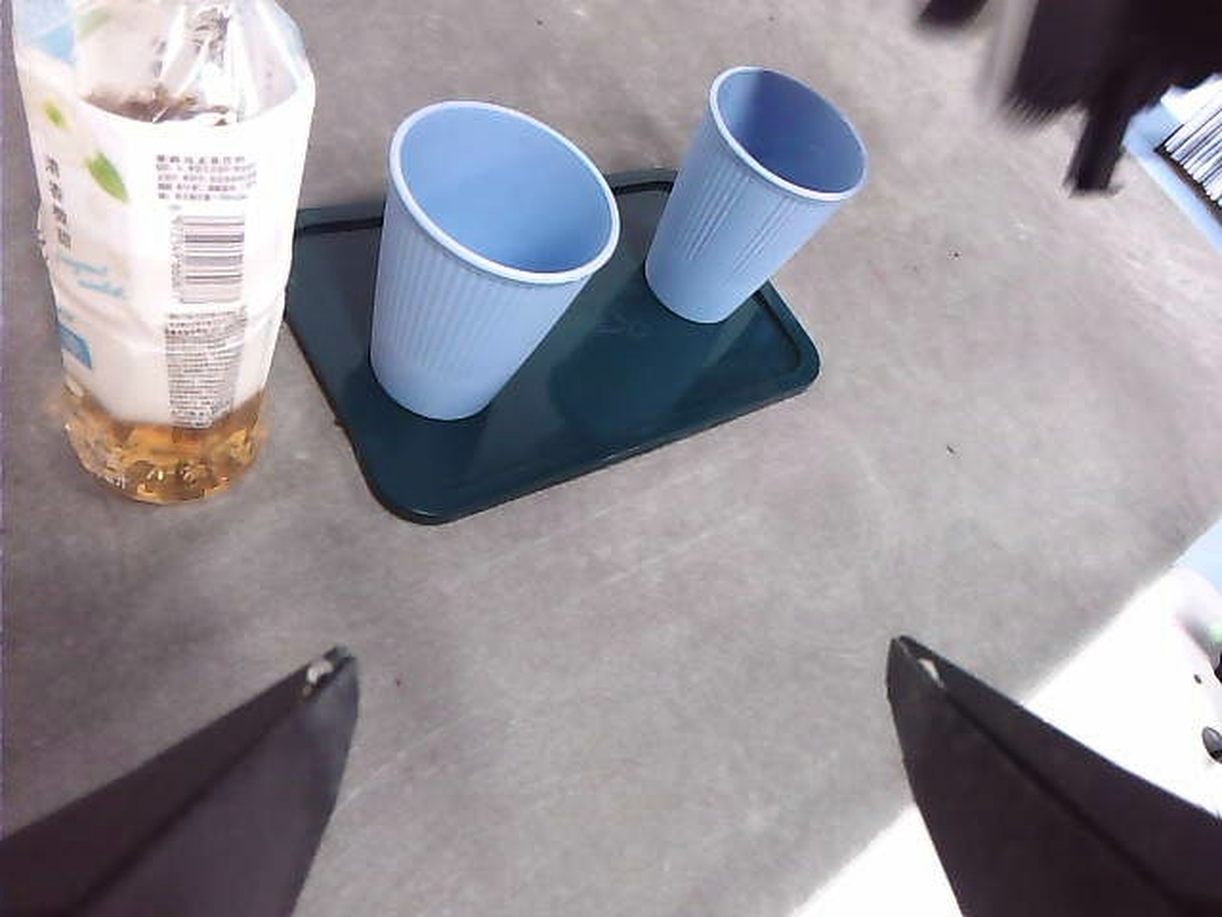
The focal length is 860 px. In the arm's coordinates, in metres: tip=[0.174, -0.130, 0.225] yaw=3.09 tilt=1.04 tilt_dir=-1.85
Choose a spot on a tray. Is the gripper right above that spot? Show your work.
Tray: at (629, 413)
Where the gripper would land: below the image
Offset right in the image ≈ 0.075 m
Offset up in the image ≈ 0.219 m
Image right, in the arm's axes = (cos(yaw), sin(yaw)) = (cos(3.09), sin(3.09)) = (-0.999, 0.052)
Image up, in the arm's axes = (-sin(yaw), cos(yaw)) = (-0.052, -0.999)
Move = offset right × image right + offset up × image up = 0.075 × (-0.999, 0.052) + 0.219 × (-0.052, -0.999) = (-0.086, -0.215) m
Target = tip + move = (0.174, -0.130) + (-0.086, -0.215) = (0.088, -0.345) m
Length of the move = √((-0.086)² + (-0.215)²) = 0.232 m
Lined up (within 0.02 m)? 0.232 ≥ 0.02, so no
